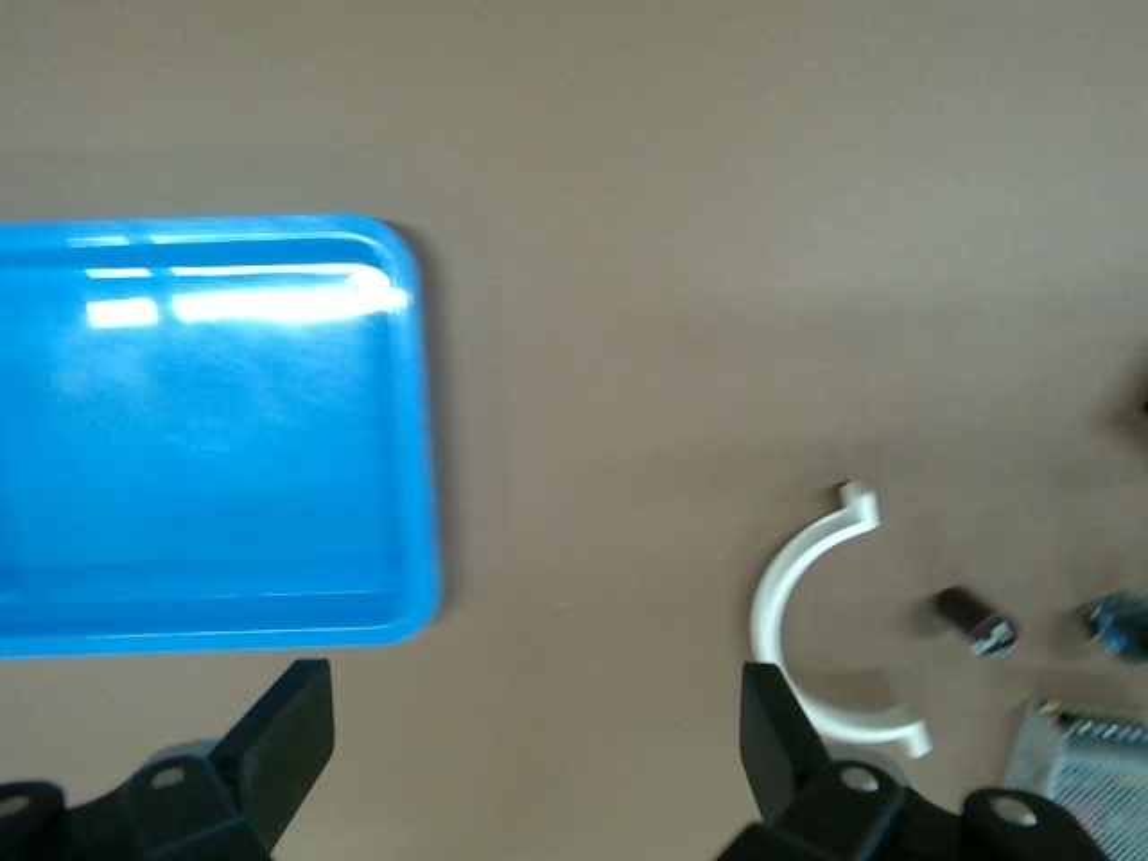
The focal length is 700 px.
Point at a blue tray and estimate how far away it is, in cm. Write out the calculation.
Location: (217, 434)
Endpoints: (206, 220), (220, 649)
Size in pixels = sqrt((220 - 206)^2 + (649 - 220)^2) = 429 px
Actual size: about 26.2 cm
Depth = focal length * actual size / size in pixels = 700 * 26.2 / 429 = 42.8 cm
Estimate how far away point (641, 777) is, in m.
0.49
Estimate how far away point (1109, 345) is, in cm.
45.0
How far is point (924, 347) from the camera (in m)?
0.45
